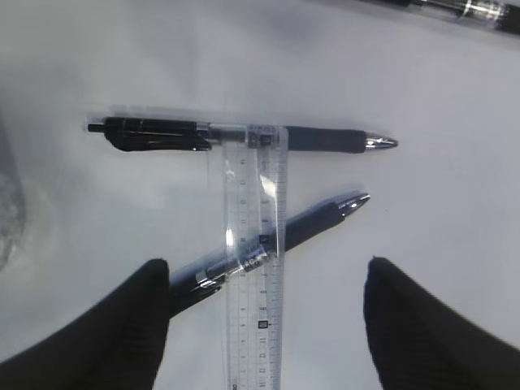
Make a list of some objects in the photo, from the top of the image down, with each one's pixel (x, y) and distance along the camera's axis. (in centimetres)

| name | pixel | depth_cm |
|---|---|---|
| black pen | [125, 134] | 18.9 |
| clear plastic ruler | [255, 184] | 20.2 |
| clear plastic object | [12, 214] | 20.5 |
| black pen | [190, 285] | 20.9 |

